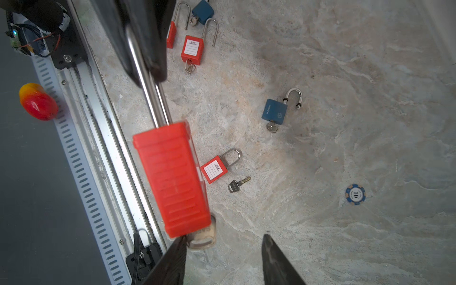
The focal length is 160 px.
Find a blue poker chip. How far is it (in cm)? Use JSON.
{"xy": [355, 193], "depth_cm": 33.7}
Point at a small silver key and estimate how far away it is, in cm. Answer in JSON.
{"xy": [233, 186], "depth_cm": 34.6}
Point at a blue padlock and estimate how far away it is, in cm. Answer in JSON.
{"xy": [203, 11], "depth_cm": 35.3}
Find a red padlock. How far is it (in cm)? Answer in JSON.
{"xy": [193, 45], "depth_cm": 34.3}
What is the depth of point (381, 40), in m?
0.354
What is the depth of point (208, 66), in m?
0.360
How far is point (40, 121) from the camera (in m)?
0.359
